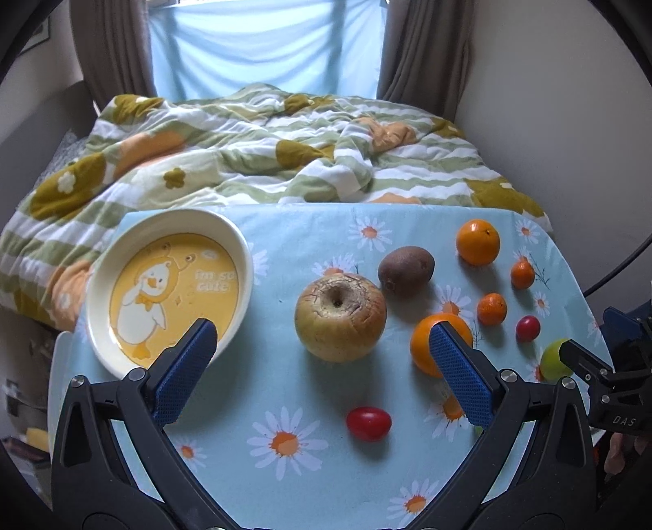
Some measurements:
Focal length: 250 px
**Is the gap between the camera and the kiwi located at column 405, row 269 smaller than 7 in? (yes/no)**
no

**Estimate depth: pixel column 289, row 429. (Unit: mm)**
166 mm.

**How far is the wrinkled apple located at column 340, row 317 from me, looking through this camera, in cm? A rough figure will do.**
17 cm or so.

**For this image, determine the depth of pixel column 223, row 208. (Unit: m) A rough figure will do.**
Looks like 0.31 m.

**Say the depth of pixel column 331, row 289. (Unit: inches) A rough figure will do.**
About 7 in.

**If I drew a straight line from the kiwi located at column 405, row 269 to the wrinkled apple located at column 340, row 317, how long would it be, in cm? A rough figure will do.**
approx 9 cm

